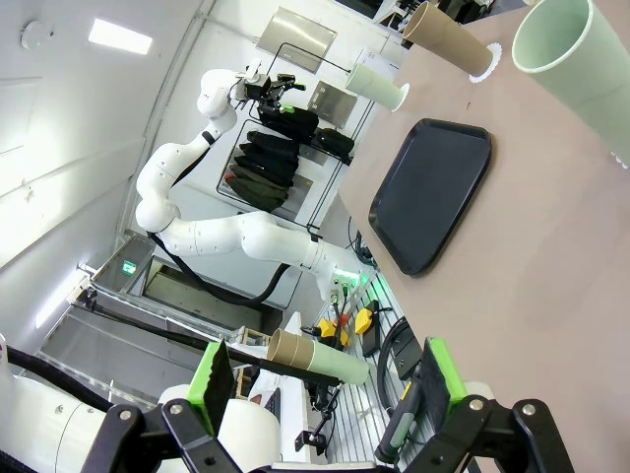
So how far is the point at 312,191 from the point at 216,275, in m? I'd say 1.687 meters.
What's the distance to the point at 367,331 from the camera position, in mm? It's about 914 millimeters away.
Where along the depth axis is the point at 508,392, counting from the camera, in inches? 11.7 inches.
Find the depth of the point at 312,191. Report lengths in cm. The depth is 456.6 centimeters.
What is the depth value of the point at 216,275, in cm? Around 460.8 centimeters.
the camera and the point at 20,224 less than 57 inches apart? no
